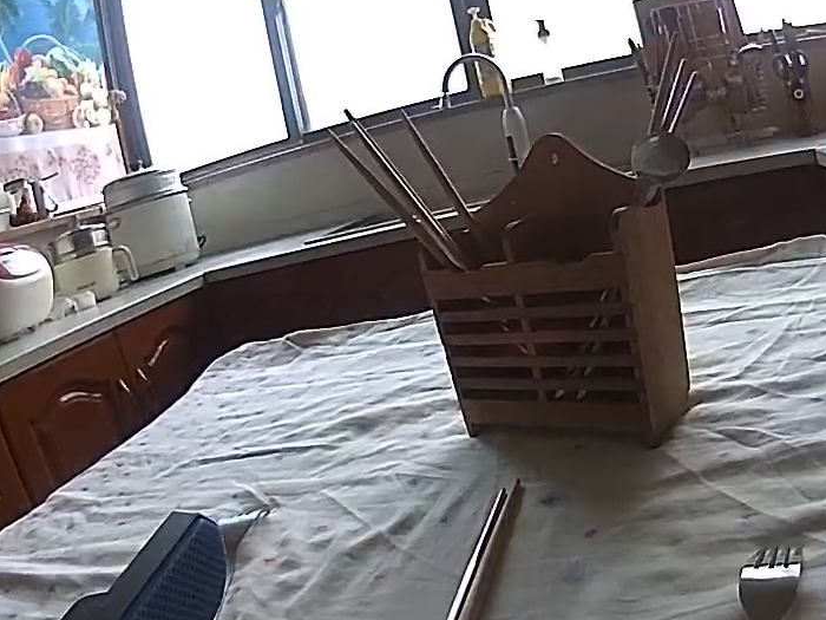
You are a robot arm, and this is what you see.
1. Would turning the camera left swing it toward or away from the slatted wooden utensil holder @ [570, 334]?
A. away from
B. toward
A
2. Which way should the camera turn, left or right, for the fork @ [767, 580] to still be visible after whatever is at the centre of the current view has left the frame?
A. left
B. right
B
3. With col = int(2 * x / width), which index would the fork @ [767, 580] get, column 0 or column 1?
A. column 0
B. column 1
B
